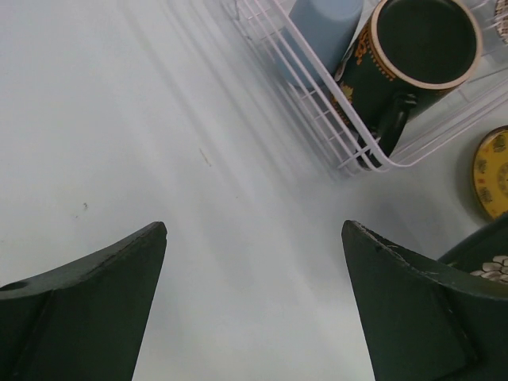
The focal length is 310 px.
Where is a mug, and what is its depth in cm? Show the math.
Position in the image: (417, 49)
Endpoints: (367, 21), (441, 97)
Size in pixels = sqrt((441 - 367)**2 + (97 - 21)**2) = 106 px
Actual size ~ 9.2 cm
Distance = focal length * actual size / size in pixels = 310 * 9.2 / 106 = 26.9 cm
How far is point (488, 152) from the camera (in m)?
0.384
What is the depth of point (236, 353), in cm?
31.9
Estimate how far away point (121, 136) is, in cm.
34.4
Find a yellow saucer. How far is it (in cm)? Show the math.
Position in the image: (490, 156)
Endpoints: (490, 132), (490, 216)
Size in pixels = 216 - 132 = 84 px
Actual size ~ 10.4 cm
Distance = focal length * actual size / size in pixels = 310 * 10.4 / 84 = 38.4 cm
